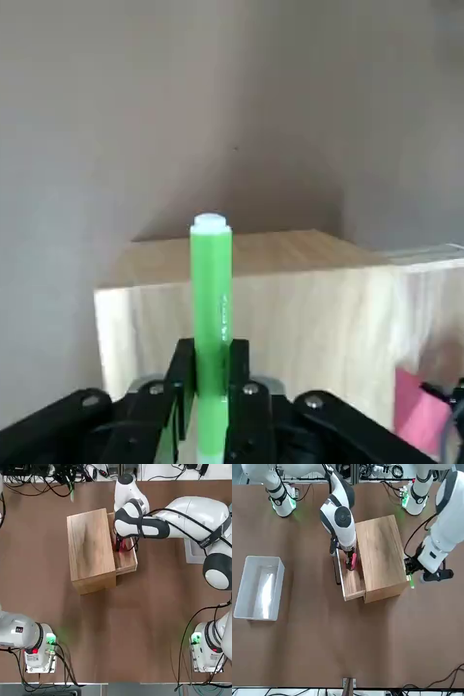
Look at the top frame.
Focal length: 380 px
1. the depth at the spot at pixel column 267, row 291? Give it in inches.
12.4 inches
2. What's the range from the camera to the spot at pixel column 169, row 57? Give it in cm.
46.4 centimetres
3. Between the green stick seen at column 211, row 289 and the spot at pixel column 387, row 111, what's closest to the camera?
The green stick seen at column 211, row 289
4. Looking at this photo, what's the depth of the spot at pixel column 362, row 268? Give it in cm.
32.1 centimetres
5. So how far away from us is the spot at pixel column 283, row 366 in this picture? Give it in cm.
32.7 centimetres
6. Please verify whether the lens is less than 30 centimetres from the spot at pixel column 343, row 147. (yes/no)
No
